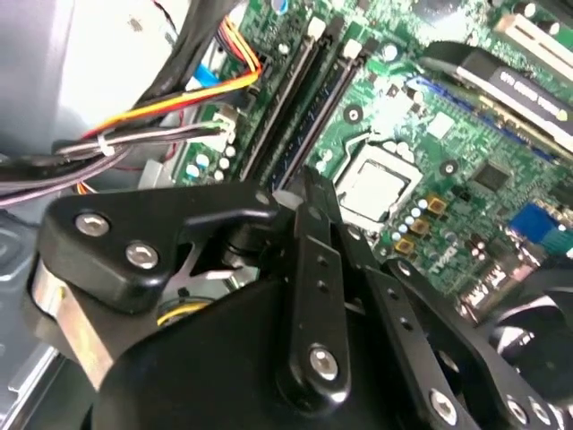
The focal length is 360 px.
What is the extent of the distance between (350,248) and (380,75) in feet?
0.42

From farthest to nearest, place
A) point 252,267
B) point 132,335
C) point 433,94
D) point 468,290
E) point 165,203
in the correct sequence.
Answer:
point 468,290 > point 433,94 > point 252,267 > point 165,203 > point 132,335

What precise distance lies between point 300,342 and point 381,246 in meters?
0.21

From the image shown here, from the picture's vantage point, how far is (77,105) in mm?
229

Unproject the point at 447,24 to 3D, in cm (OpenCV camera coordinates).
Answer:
(8.8, -10.2, 19.1)

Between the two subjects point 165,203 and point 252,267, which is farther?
point 252,267

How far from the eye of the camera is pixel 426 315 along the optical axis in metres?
0.11

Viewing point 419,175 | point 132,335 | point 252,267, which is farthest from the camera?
point 419,175

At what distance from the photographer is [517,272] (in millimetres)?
237

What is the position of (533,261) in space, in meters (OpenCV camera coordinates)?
(0.169, 0.033, 0.239)

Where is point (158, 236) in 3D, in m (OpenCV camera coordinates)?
(-0.029, 0.006, 0.080)

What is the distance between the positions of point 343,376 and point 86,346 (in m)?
0.05

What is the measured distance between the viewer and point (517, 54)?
198mm

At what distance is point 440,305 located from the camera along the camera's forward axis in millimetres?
111

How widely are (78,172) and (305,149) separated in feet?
0.41

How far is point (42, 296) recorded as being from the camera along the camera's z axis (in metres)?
0.08

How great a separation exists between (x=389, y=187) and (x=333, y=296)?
0.16m

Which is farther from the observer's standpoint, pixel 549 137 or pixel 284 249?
pixel 549 137

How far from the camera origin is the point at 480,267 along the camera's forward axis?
274 mm

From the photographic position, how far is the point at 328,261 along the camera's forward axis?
96mm

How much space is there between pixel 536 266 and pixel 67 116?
12.29 inches

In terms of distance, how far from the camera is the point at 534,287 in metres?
0.21

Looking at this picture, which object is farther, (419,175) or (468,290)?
(468,290)
